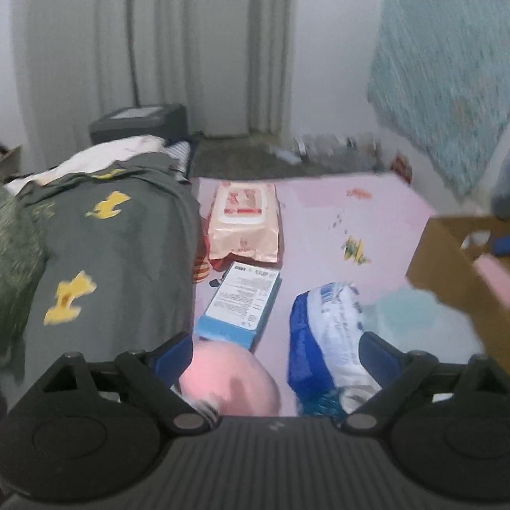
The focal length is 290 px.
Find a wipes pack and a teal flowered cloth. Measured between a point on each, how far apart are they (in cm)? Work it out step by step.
Wipes pack: pixel (244, 220), depth ≈ 42.3 cm
Teal flowered cloth: pixel (458, 79), depth ≈ 96.5 cm
Offset across the image ≈ 122.4 cm
Depth offset = 96.5 - 42.3 = 54.2 cm
Total distance = sqrt(offset across the image^2 + depth offset^2) = sqrt(122.4^2 + 54.2^2) = 133.9 cm
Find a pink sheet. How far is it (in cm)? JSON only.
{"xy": [371, 220], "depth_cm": 53.6}
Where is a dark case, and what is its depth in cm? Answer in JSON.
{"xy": [140, 122], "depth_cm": 142.7}
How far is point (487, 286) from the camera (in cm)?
26.4
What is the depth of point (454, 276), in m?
0.317
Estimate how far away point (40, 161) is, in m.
1.827
